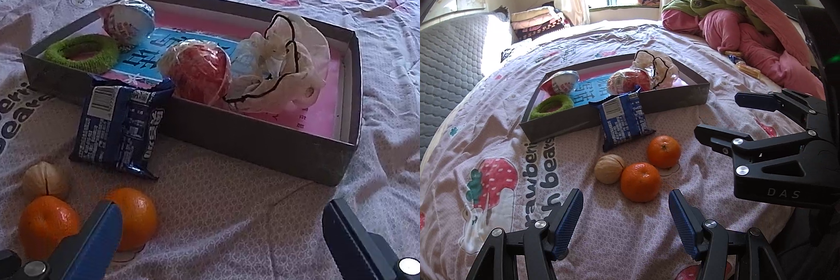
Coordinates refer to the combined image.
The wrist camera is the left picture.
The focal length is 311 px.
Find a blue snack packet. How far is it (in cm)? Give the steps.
Position in the image: (122, 129)
Edges: (113, 170), (128, 85)
Apparent span = √((128 - 113)² + (170 - 85)²) = 86 px
True span ≈ 5.5 cm
Distance from the camera = focal length × true span / apparent span = 311 × 5.5 / 86 = 19.9 cm
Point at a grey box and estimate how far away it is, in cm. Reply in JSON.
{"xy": [257, 144], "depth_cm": 20.5}
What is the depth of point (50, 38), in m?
0.281
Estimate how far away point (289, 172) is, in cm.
21.1
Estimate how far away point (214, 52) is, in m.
0.225
